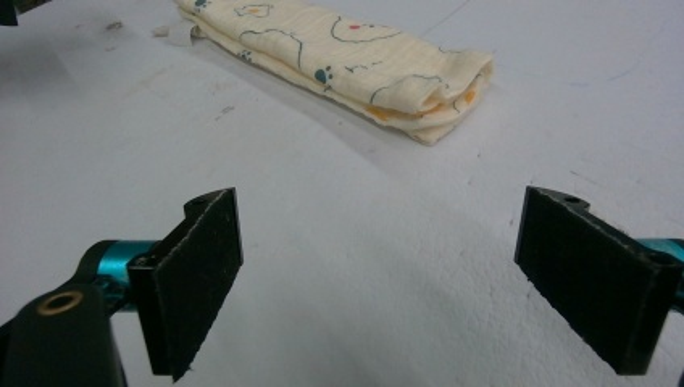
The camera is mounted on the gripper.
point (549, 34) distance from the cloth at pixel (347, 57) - 6in
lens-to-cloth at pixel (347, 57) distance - 8in
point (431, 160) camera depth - 7in
